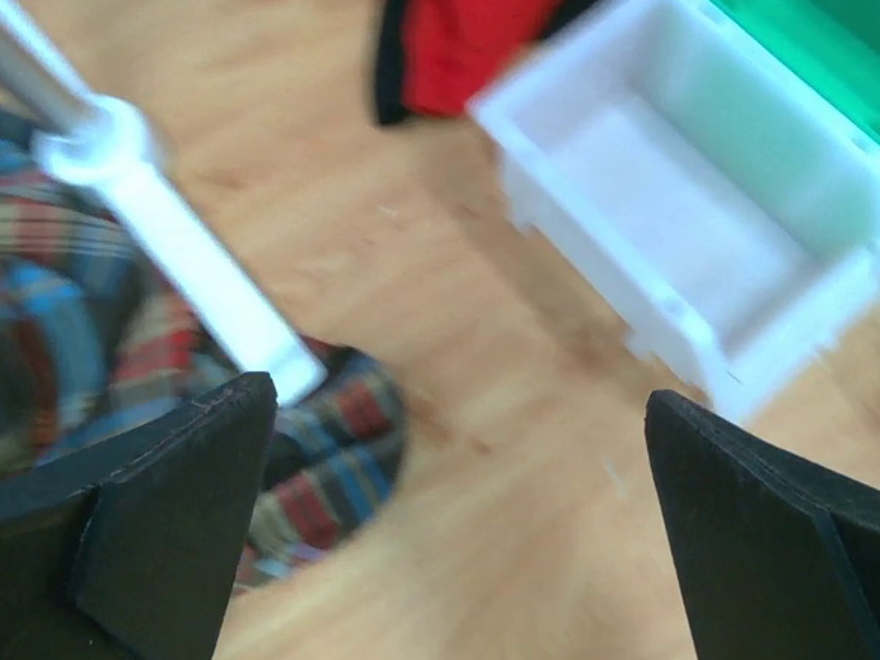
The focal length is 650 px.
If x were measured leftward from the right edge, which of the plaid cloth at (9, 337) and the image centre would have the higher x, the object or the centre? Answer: the object
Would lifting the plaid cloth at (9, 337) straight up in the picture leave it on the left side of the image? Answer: yes
